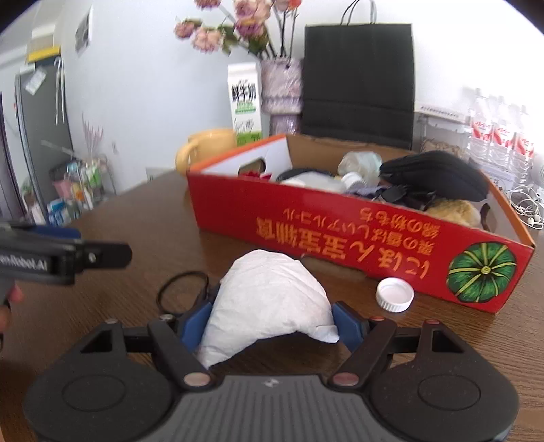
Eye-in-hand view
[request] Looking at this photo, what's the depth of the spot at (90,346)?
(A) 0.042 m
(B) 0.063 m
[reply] B
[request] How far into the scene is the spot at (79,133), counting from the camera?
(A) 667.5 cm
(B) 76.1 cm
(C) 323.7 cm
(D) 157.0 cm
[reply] D
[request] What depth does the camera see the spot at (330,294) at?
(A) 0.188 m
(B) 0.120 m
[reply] A
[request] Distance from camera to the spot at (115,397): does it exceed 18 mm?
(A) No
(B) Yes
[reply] B
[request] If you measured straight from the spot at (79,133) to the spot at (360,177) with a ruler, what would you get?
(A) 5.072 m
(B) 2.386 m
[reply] B
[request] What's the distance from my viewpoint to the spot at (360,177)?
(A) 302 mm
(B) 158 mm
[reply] A
